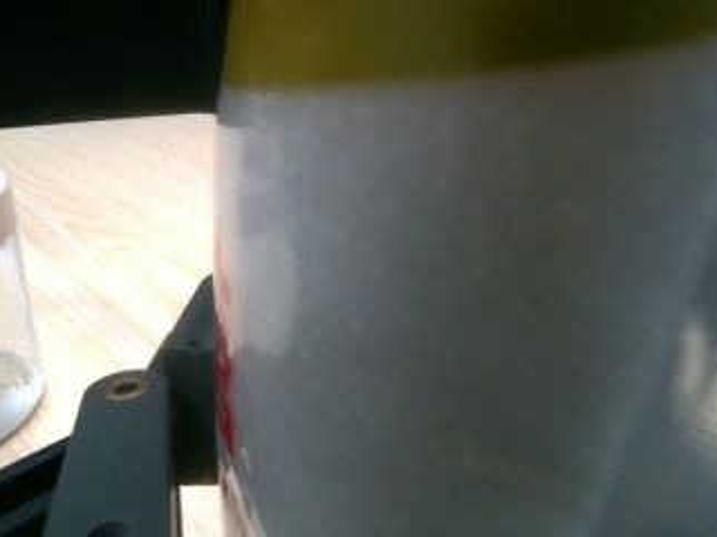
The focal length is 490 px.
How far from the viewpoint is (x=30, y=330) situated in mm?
179

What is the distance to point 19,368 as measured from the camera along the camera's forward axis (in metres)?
0.173

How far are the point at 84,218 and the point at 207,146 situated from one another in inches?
9.55

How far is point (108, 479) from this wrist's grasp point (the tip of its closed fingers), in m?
0.068

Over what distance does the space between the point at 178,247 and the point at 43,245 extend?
0.289 feet

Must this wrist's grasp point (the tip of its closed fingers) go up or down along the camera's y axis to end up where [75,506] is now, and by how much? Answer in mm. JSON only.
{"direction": "down", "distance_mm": 19}

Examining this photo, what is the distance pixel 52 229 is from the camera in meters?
0.330

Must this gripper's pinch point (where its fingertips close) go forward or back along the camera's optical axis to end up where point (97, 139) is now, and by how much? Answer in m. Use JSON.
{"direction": "forward", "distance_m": 0.415}

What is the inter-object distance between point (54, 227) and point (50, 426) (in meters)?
0.203

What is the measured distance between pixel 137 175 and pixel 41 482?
43.7 centimetres

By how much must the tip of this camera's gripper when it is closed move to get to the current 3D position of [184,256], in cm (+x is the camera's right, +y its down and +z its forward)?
(-11.8, -1.5, 21.4)

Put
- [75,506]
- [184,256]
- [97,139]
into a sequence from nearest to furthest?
[75,506] → [184,256] → [97,139]

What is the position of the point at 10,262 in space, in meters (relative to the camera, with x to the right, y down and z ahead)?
(-0.124, -0.002, 0.162)

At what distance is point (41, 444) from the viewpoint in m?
0.174

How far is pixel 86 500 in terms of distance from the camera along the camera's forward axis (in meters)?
0.049

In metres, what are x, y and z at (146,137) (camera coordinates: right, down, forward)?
(-0.257, -0.159, 0.567)

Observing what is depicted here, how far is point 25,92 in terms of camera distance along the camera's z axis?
2.441ft

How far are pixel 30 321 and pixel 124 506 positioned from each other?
16.6cm

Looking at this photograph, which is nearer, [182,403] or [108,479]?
[108,479]

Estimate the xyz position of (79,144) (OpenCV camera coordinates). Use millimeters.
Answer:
(-307, -137, 507)

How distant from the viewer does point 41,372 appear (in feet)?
0.626

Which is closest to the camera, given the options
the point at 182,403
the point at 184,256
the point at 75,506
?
the point at 75,506

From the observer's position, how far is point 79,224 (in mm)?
342

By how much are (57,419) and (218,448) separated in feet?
0.496

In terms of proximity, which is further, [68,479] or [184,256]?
[184,256]

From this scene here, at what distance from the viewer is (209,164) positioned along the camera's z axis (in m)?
0.513
